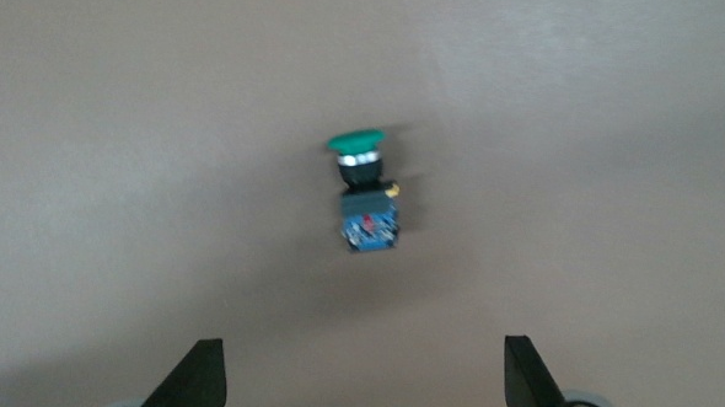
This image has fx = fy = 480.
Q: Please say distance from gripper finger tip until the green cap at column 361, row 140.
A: Looks like 164 millimeters.
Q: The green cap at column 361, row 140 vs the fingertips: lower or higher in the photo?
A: The green cap at column 361, row 140 is higher in the photo.
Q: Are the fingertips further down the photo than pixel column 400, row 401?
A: No.
